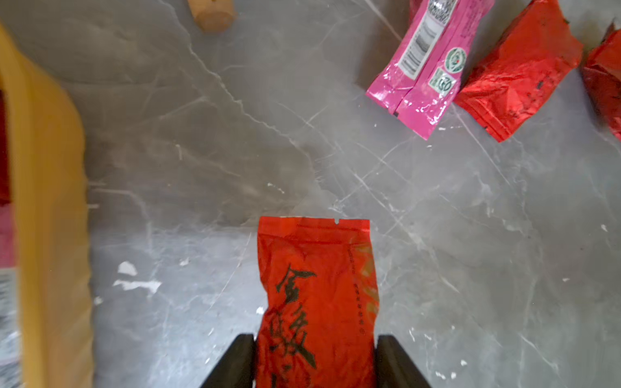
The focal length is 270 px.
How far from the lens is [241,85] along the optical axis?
6.80 inches

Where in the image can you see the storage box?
(44, 162)

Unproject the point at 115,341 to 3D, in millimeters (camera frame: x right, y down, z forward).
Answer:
(-113, 80, 156)

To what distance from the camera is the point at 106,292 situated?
15.4 cm

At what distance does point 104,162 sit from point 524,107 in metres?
0.281

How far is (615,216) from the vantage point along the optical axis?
0.275 meters

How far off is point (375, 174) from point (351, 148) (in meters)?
0.026

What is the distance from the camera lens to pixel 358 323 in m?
0.093

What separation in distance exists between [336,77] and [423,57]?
56mm

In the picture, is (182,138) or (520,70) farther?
(520,70)

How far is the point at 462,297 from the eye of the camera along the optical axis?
0.224 m

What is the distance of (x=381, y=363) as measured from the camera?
80mm

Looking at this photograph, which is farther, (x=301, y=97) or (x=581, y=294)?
(x=581, y=294)

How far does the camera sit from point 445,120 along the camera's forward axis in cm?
21.6

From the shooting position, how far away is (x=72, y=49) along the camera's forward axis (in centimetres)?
14.8

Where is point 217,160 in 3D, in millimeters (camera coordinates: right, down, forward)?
(-58, -20, 170)

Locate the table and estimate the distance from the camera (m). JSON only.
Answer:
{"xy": [510, 296], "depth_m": 0.238}

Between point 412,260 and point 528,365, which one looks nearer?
point 412,260

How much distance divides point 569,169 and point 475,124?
0.117m

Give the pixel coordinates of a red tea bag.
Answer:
[316, 288]
